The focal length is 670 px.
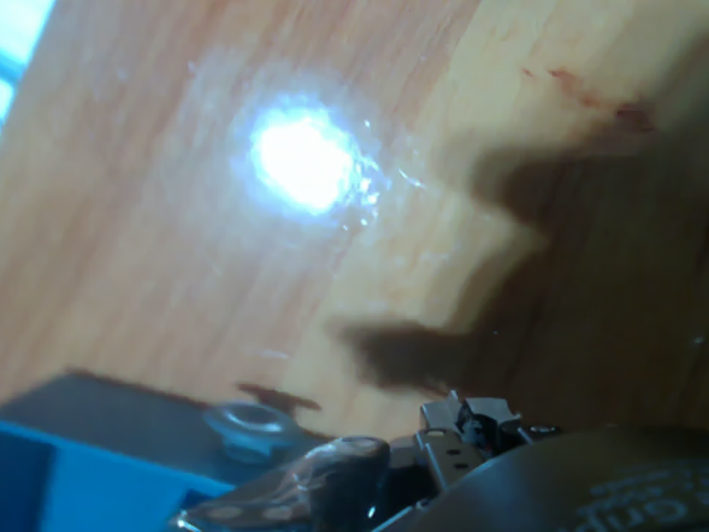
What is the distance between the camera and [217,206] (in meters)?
0.304

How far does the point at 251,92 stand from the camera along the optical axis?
0.975 ft

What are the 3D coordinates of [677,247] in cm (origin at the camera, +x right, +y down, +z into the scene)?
(14.2, -0.8, 29.8)

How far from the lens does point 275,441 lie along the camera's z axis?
0.954ft

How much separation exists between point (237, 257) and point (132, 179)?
59 mm

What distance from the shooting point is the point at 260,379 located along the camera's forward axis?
0.313 metres

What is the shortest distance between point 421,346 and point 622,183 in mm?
114

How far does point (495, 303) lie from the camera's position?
0.998 ft

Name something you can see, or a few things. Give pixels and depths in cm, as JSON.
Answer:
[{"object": "drawer", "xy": [59, 458], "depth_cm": 32.2}]

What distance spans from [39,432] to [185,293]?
84 mm

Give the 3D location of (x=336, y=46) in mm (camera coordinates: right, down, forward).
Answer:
(-8, -96, 294)

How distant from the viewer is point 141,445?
26.9 centimetres

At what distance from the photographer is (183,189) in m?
0.304

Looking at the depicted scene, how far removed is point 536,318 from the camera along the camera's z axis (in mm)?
304

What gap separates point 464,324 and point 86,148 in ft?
0.621
